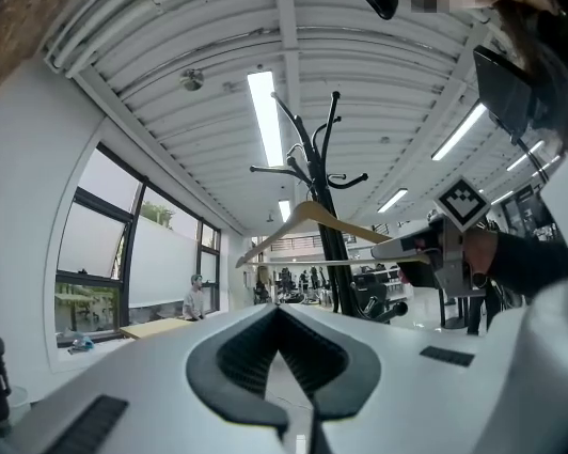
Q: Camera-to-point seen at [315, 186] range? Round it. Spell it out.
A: Forty-four centimetres.
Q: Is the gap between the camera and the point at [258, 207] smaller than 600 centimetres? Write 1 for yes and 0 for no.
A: 1
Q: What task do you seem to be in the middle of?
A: Handling a clothes hanger at a coat stand
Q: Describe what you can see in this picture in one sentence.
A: A wide-angle view past a dark-tipped gripper shows a wooden hanger by a black coat stand, with another gripper bearing a black-and-white marker on the right, in a bright white room with windows along the left.
